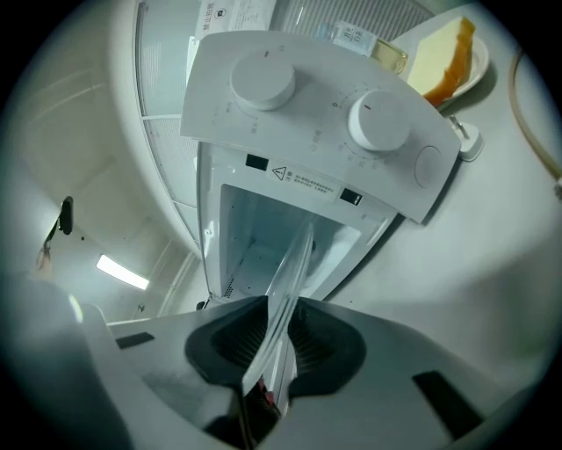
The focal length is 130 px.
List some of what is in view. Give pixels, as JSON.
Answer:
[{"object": "turntable plate", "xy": [293, 263]}]

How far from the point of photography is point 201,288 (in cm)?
285.1

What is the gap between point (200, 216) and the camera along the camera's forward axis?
0.162m

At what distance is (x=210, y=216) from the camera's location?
159mm

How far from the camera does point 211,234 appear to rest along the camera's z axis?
0.584ft

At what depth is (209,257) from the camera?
20.9 centimetres

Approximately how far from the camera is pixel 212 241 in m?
0.187

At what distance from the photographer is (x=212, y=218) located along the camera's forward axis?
15.9cm

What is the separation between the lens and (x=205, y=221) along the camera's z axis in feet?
0.545
